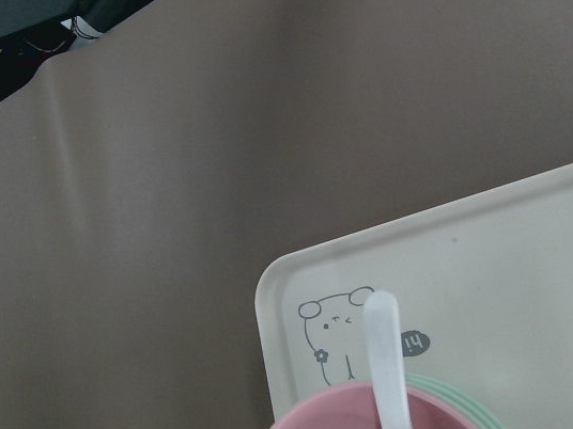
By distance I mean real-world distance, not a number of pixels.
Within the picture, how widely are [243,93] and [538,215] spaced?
0.819 feet

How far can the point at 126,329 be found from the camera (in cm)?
44.2

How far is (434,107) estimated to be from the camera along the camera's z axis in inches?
13.25

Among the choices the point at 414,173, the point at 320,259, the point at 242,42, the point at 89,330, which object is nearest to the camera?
the point at 414,173

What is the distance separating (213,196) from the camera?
41.9 centimetres

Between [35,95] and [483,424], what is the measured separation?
0.55 m

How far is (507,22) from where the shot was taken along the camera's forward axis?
1.054 ft

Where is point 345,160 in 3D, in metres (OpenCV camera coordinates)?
(0.044, -0.040, 0.363)

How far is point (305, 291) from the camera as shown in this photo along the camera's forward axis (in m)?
0.36

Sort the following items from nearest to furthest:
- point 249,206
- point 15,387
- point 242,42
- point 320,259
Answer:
point 320,259
point 249,206
point 242,42
point 15,387

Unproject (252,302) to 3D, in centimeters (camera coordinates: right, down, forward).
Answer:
(-2.6, 6.8, 38.3)

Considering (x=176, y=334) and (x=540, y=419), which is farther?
(x=176, y=334)

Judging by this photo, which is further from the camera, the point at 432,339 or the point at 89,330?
the point at 89,330

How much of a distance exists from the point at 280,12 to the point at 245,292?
0.765 feet

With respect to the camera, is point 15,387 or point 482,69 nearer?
point 482,69

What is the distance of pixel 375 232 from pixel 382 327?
0.212 ft

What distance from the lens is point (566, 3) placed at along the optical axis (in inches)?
12.02

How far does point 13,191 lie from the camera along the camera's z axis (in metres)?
0.56

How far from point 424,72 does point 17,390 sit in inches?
19.10

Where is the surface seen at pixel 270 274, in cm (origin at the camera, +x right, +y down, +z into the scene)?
(-1.2, 4.5, 37.0)

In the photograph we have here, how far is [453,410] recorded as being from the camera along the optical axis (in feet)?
0.74

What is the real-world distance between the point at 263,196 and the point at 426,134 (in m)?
0.13

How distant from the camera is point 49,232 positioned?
51.6 centimetres
